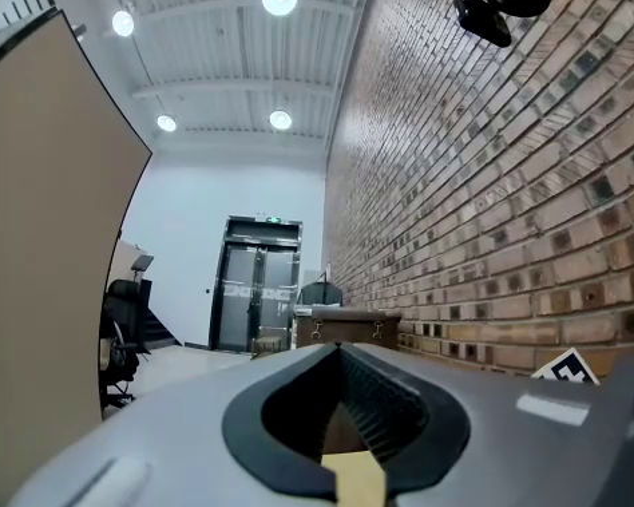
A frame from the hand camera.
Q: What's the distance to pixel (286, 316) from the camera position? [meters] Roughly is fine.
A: 4.36 meters
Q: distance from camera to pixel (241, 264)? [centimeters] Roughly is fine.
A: 452 centimeters
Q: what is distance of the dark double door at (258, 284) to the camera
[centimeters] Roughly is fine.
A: 447 centimeters
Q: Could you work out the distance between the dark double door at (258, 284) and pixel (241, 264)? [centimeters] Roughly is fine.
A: 61 centimeters
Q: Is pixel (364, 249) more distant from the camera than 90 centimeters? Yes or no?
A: Yes
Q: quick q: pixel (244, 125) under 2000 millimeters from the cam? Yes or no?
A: No
